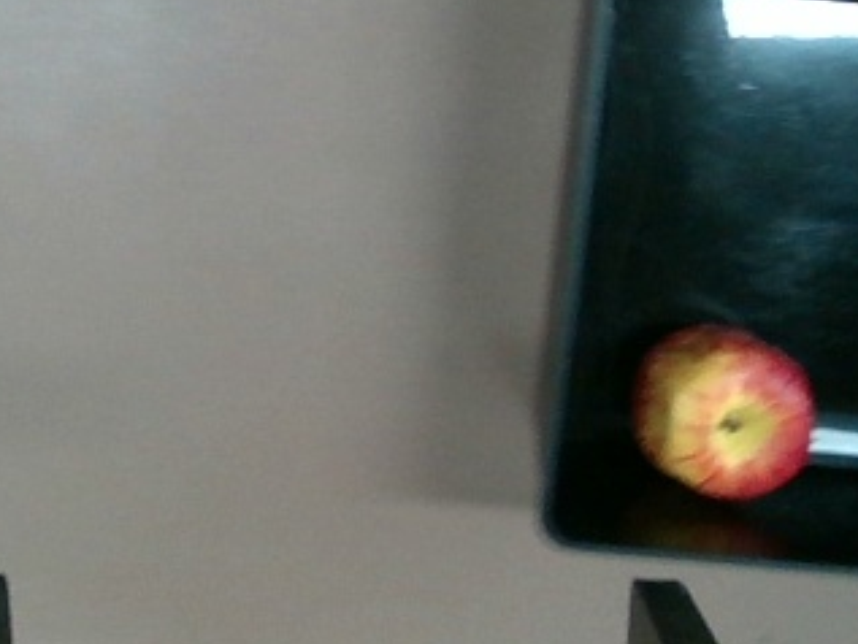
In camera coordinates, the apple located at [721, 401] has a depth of 42.9 centimeters.
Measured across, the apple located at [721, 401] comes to 7.1 centimeters.
